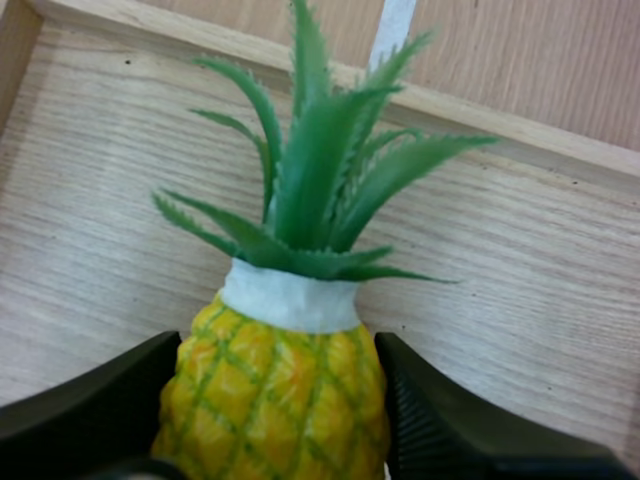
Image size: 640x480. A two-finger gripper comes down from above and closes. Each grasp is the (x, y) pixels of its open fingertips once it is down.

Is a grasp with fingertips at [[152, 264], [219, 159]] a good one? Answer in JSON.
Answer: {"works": true}

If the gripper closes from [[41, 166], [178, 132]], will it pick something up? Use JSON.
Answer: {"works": false, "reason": "misses"}

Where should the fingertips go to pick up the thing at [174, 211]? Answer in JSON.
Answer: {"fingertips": [[158, 249], [213, 173]]}

